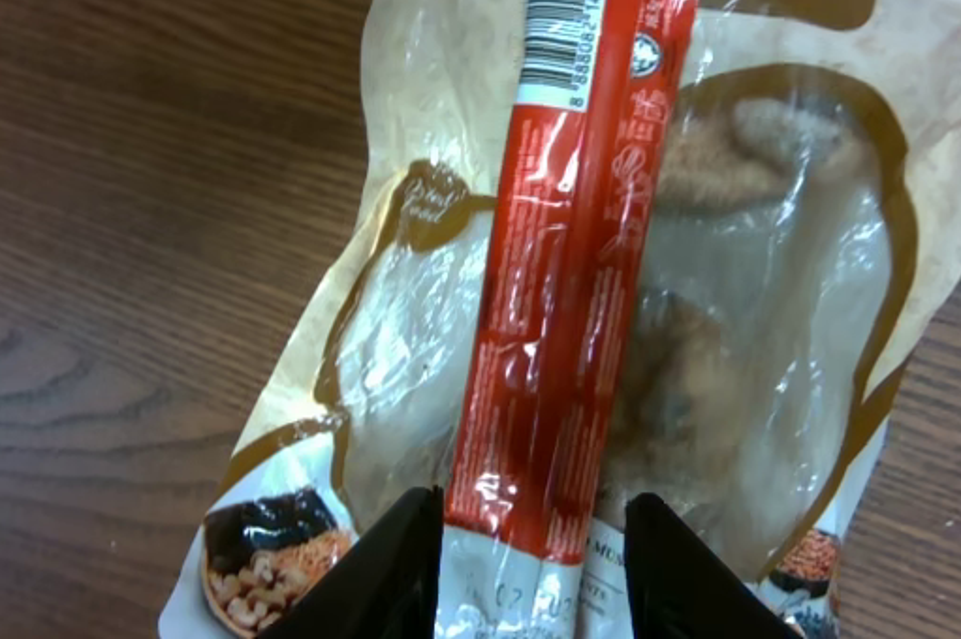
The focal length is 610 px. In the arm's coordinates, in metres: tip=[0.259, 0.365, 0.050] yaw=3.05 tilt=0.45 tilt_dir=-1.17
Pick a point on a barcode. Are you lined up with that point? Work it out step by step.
Barcode: at (572, 31)
Where the gripper would land: (561, 481)
Gap right in the picture ≈ 0.001 m
Gap up in the picture ≈ 0.083 m
Picture right, in the arm's axes = (cos(yaw), sin(yaw)) = (cos(3.05), sin(3.05)) = (-0.996, 0.091)
Picture up, in the arm's axes = (-sin(yaw), cos(yaw)) = (-0.091, -0.996)
Move = gap right * picture right + gap up * picture up = 0.001 * (-0.996, 0.091) + 0.083 * (-0.091, -0.996) = (-0.009, -0.083) m
Target = tip + move = (0.259, 0.365) + (-0.009, -0.083) = (0.250, 0.282) m
Distance to move = sqrt((-0.009)^2 + (-0.083)^2) = 0.083 m
Lined up (within 0.02 m)? 0.083 >= 0.02, so no
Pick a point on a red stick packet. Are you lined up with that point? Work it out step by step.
Red stick packet: at (572, 284)
Where the gripper would land: (561, 481)
Gap right in the picture ≈ 0.002 m
Gap up in the picture ≈ 0.036 m
Picture right, in the arm's axes = (cos(yaw), sin(yaw)) = (cos(3.05), sin(3.05)) = (-0.996, 0.091)
Picture up, in the arm's axes = (-sin(yaw), cos(yaw)) = (-0.091, -0.996)
Move = gap right * picture right + gap up * picture up = 0.002 * (-0.996, 0.091) + 0.036 * (-0.091, -0.996) = (-0.005, -0.036) m
Target = tip + move = (0.259, 0.365) + (-0.005, -0.036) = (0.254, 0.329) m
Distance to move = sqrt((-0.005)^2 + (-0.036)^2) = 0.036 m
Lined up (within 0.02 m)? 0.036 >= 0.02, so no
